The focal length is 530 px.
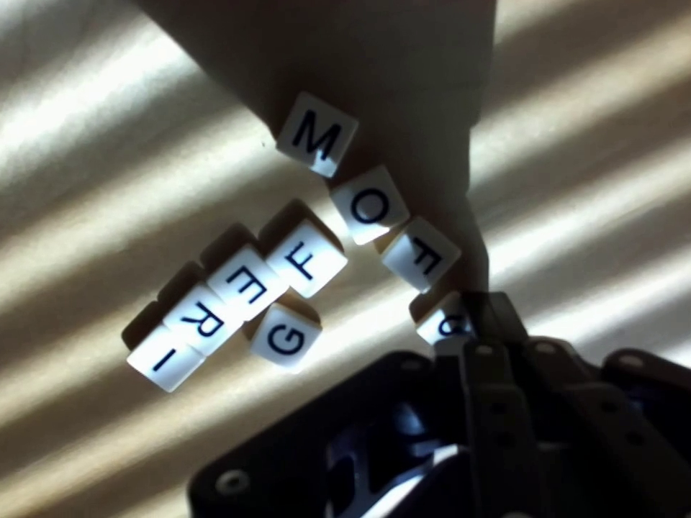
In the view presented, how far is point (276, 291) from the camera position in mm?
165

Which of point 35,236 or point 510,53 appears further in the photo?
point 35,236

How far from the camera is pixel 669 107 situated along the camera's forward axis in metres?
0.149

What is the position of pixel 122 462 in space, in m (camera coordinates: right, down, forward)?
(-0.078, 0.072, 0.193)

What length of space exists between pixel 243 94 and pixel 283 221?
0.038 meters

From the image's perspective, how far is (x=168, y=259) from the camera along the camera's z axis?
6.64 inches

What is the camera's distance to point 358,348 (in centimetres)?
17.7

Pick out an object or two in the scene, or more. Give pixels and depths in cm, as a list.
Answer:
- partly hidden tile (447, 320): 16.7 cm

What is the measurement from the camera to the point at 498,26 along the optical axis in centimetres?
14.4

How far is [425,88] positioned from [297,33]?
38mm

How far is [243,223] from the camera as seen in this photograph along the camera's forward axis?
0.539 ft

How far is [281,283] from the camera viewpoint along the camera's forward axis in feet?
0.539

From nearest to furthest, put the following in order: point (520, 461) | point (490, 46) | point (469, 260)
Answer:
point (520, 461)
point (490, 46)
point (469, 260)

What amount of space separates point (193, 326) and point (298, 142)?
0.218 ft

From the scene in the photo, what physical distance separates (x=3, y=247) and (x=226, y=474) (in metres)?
0.121

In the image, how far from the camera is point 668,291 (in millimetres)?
168

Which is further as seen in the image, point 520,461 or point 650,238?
point 650,238

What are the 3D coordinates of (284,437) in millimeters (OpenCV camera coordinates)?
(-11, 33, 98)
